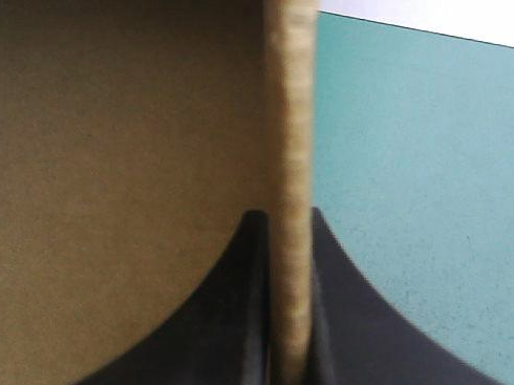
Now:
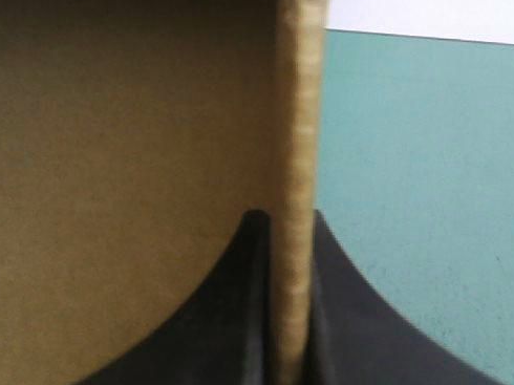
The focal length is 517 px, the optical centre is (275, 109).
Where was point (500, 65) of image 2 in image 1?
[501, 67]
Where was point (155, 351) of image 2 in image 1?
on the gripper
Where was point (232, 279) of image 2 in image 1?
on the gripper
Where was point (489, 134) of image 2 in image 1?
[478, 127]
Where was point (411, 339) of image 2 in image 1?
on the gripper
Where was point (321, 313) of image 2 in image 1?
on the gripper
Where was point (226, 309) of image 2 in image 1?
on the gripper
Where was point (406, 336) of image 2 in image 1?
on the gripper
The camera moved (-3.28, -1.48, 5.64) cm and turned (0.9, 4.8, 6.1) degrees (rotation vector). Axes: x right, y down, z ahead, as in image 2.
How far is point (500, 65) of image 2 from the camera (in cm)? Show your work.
Same point in image 1: (501, 67)
Lens distortion: small
Without the rotation = (501, 67) rotated by (-0.9, -4.8, -6.1) degrees = (446, 56)
Parallax in x = 446 - 500 = -54 px
Pixels from centre = 446 - 275 = 171 px
Depth = (focal length × move right - pixels from centre × move ahead) / parallax = (517 × (-3.28) - 171 × 5.64) / (-54) = (-1695.76 - 964.44) / (-54) = -2660.2 / (-54) = 49.3 cm
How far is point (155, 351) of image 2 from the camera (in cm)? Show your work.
Same point in image 1: it moves with the camera, so can't triangulate
Estimated depth ≈ 6.6 cm
